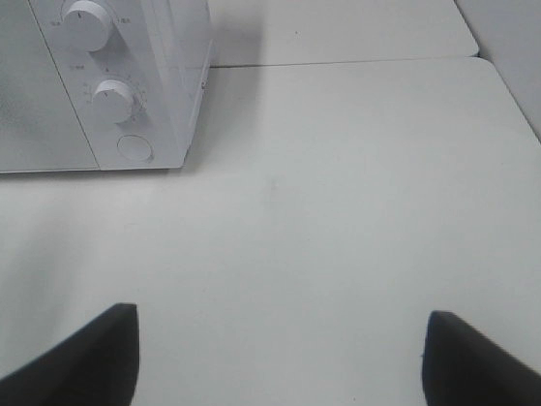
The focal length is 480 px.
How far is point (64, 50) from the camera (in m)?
0.431
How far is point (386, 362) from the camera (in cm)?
37.2
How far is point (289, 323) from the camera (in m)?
0.401
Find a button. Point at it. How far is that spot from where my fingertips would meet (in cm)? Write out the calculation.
Where the fingertips would meet: at (287, 339), depth ≈ 12.0 cm
Button: at (135, 147), depth ≈ 50.8 cm
Forward = object depth − fingertip depth = 50.8 − 12.0 = 38.8 cm
Right of the fingertips ≈ -15.8 cm
Down from the fingertips ≈ -10.1 cm
Total distance = √(forward² + right² + down²) = √(38.8² + (-15.8)² + (-10.1)²) = 43.1 cm
